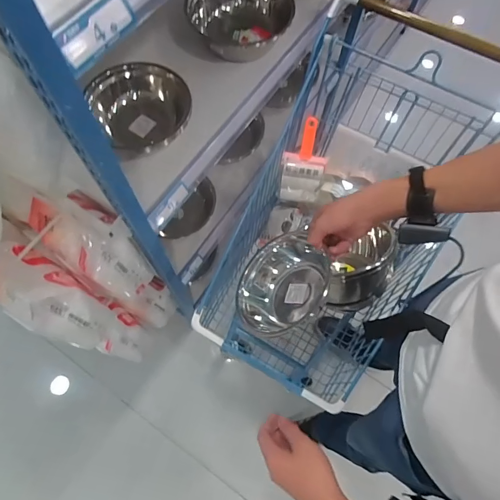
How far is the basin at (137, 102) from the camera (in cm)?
71.1
